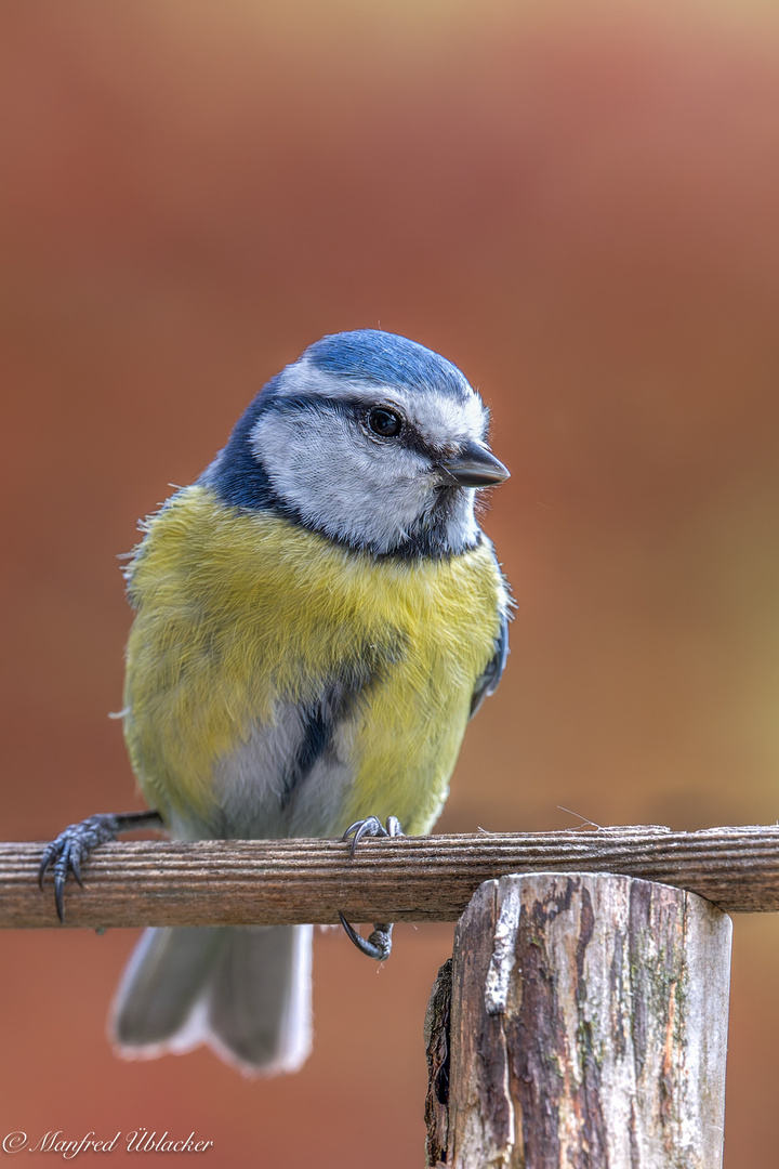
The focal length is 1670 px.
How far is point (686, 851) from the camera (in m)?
0.174
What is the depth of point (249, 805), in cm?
24.3
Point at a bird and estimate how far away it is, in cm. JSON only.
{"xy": [303, 662], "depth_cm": 22.5}
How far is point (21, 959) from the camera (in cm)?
29.0
